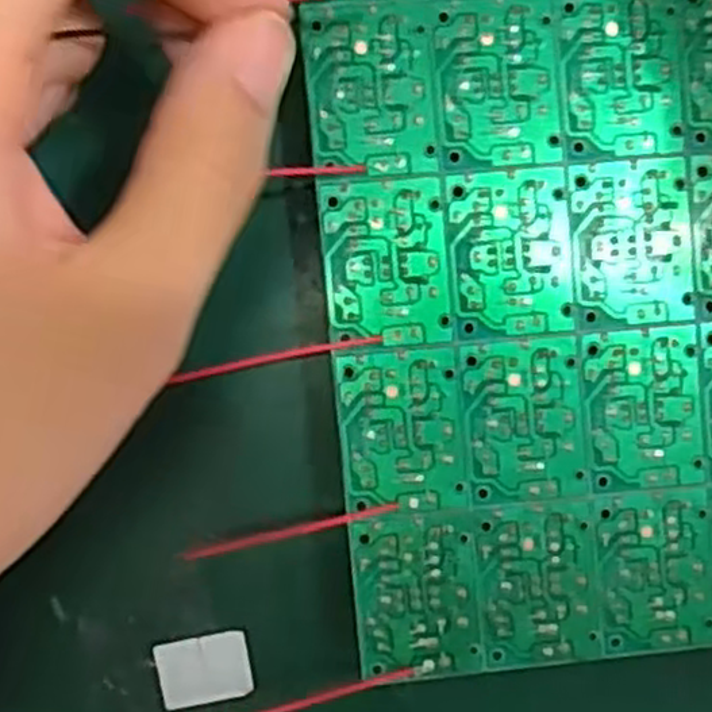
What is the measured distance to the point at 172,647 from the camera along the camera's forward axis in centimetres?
21.2

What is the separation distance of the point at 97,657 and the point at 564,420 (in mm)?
116

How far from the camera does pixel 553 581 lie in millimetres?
197

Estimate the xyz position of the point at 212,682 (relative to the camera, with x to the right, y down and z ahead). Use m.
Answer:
(-0.032, 0.073, 0.212)

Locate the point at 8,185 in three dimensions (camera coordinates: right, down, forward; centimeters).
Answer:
(-4.6, -2.3, 13.1)

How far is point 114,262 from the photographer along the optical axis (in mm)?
146

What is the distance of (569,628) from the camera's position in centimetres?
19.7

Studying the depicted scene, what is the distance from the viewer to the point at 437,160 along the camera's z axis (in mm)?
194

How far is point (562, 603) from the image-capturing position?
197mm

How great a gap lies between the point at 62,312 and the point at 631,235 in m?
0.11

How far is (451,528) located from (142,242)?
90 mm

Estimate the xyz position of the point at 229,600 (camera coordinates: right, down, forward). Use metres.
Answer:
(-0.028, 0.055, 0.212)

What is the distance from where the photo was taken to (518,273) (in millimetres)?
195

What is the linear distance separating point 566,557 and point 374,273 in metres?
0.07

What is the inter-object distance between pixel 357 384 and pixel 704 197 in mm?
82

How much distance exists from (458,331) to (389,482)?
3.5 cm

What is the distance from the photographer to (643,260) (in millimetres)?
195

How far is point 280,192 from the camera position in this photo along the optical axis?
0.683ft
